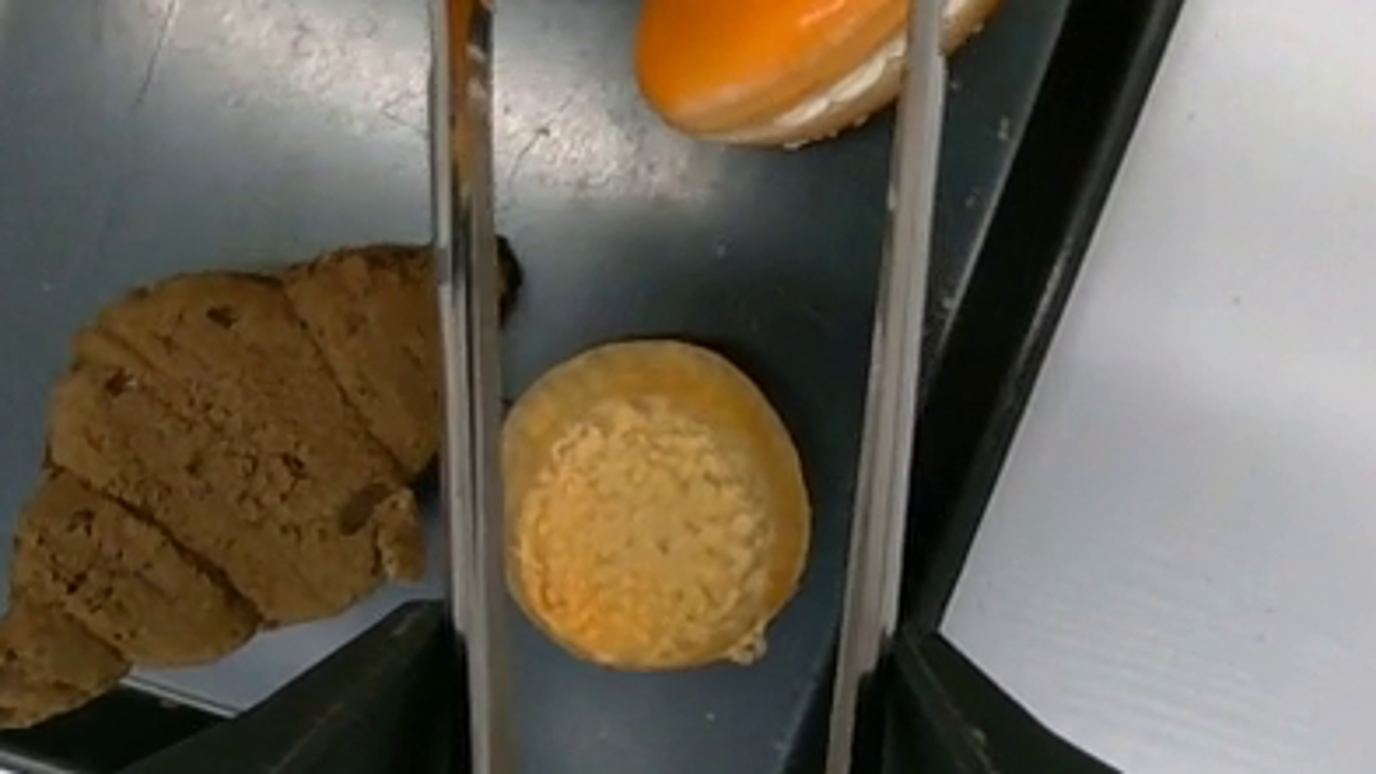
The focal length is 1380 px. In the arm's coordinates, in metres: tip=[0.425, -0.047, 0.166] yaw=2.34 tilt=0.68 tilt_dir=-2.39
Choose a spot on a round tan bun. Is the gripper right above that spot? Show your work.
Round tan bun: pixel (659, 509)
Spot straight below the gripper: (683, 455)
Offset right in the image ≈ -0.005 m
Offset up in the image ≈ -0.011 m
Image right, in the arm's axes = (cos(yaw), sin(yaw)) = (cos(2.34), sin(2.34)) = (-0.696, 0.718)
Image up, in the arm's axes = (-sin(yaw), cos(yaw)) = (-0.718, -0.696)
Move = offset right * image right + offset up * image up = -0.005 * (-0.696, 0.718) + (-0.011) * (-0.718, -0.696) = (0.011, 0.004) m
New position = tip + move = (0.425, -0.047) + (0.011, 0.004) = (0.436, -0.043) m
Distance to move = sqrt(0.011^2 + 0.004^2) = 0.012 m
Lined up (within 0.02 m)? 0.012 < 0.02, so yes
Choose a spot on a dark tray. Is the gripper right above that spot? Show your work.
Dark tray: pixel (99, 92)
Spot straight below the gripper: (683, 455)
Offset right in the image ≈ -0.121 m
Offset up in the image ≈ 0.069 m
Image right, in the arm's axes = (cos(yaw), sin(yaw)) = (cos(2.34), sin(2.34)) = (-0.696, 0.718)
Image up, in the arm's axes = (-sin(yaw), cos(yaw)) = (-0.718, -0.696)
Move = offset right * image right + offset up * image up = -0.121 * (-0.696, 0.718) + 0.069 * (-0.718, -0.696) = (0.035, -0.135) m
New position = tip + move = (0.425, -0.047) + (0.035, -0.135) = (0.460, -0.182) m
Distance to move = sqrt(0.035^2 + (-0.135)^2) = 0.139 m
Lined up (within 0.02 m)? 0.139 >= 0.02, so no
